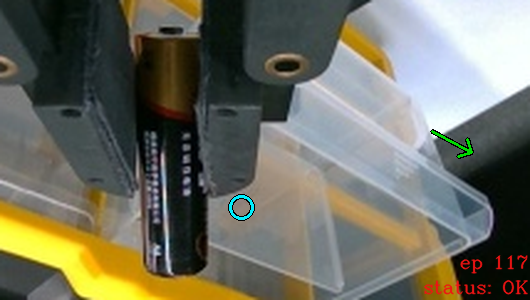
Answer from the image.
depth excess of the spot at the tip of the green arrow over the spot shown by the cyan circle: 150 centimetres
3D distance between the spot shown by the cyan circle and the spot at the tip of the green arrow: 164 centimetres
